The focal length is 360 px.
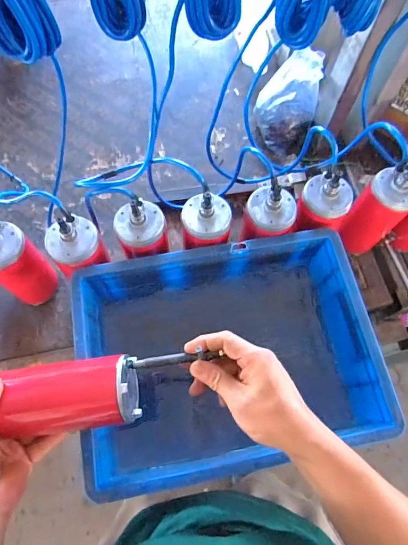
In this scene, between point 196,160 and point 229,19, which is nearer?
point 229,19

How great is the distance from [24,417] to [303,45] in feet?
1.82

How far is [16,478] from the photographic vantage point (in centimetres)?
39.9

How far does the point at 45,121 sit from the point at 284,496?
2.772ft

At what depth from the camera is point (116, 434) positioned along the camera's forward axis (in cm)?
53.9

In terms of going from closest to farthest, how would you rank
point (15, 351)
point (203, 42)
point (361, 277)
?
point (15, 351), point (361, 277), point (203, 42)

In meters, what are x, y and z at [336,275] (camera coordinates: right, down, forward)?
(0.198, 0.005, 0.543)

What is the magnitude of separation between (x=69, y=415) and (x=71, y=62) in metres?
0.79

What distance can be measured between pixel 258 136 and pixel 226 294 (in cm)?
38.4

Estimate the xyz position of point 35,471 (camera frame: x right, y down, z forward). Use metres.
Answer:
(-0.571, 0.677, 1.232)

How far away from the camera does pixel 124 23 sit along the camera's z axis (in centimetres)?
42.4

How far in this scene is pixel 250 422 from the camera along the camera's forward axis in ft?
1.18

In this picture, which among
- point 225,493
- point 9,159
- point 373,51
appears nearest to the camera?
point 225,493

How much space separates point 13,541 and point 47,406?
1.06 meters

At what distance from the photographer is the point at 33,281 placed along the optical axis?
57.5 centimetres

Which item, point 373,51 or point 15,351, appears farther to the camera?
point 15,351

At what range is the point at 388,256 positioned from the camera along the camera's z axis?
0.68 m

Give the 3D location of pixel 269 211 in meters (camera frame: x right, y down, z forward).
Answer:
(0.098, -0.091, 0.538)

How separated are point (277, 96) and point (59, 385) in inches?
25.83

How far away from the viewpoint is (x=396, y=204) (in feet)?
1.81

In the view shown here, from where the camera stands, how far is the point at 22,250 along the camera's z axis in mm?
517

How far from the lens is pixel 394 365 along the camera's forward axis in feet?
4.57

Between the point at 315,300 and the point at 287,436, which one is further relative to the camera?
the point at 315,300
